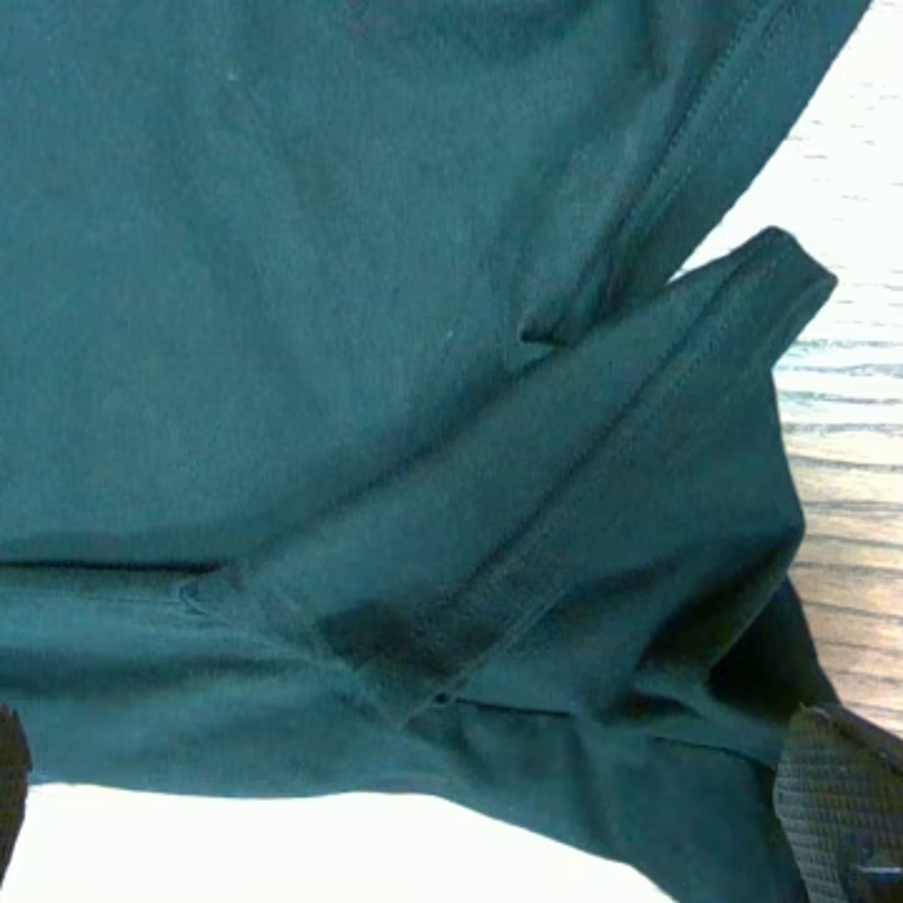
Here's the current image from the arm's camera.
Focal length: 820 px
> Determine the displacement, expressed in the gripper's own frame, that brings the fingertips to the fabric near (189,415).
6.6 cm left, 2.4 cm down, 15.9 cm forward
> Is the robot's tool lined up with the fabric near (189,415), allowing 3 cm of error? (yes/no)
no
